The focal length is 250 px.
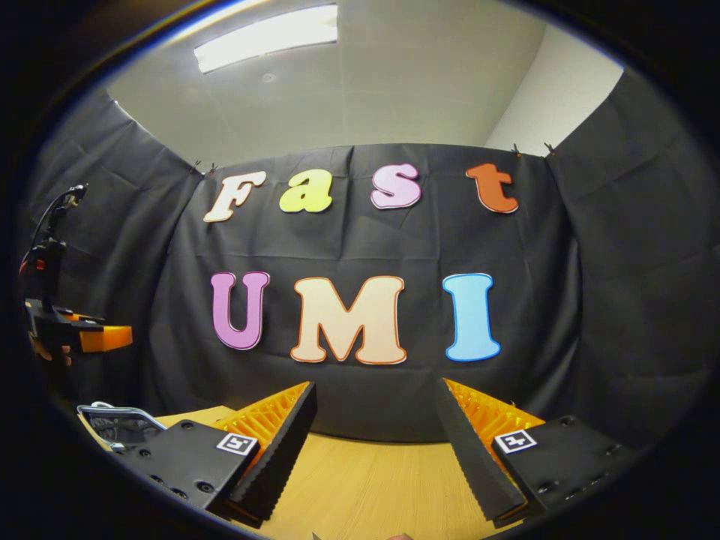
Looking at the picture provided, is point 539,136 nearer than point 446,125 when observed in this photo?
Yes

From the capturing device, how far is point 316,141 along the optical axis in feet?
6.825

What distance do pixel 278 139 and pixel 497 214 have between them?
2250mm

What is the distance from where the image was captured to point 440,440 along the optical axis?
53.6cm

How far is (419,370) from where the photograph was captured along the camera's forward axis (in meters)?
0.629

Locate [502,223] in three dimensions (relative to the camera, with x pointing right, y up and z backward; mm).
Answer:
(517, 196, -752)

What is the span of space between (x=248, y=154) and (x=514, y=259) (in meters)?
2.758

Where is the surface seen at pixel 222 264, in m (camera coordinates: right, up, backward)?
(-0.536, 0.028, -0.827)

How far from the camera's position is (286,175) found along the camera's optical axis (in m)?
0.974

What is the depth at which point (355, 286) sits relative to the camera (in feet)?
2.459

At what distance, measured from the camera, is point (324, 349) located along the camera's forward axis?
27.22 inches

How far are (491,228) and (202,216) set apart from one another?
1.247 meters

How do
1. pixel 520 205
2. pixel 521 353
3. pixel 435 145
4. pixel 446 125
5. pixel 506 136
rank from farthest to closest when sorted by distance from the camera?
pixel 446 125, pixel 506 136, pixel 435 145, pixel 520 205, pixel 521 353

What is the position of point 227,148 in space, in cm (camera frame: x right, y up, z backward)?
(-151.4, 153.7, -207.5)

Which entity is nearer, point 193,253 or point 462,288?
point 462,288

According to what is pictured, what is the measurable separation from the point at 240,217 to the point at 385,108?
1.670 m

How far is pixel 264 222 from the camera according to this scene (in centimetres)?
89.2

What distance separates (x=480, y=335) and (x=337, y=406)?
1.658 feet

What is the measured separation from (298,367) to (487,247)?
0.767 metres

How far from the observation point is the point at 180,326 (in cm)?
75.9

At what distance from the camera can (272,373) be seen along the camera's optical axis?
67.8cm

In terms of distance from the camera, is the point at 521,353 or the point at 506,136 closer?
the point at 521,353

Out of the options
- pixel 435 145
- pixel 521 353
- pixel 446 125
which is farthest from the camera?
pixel 446 125
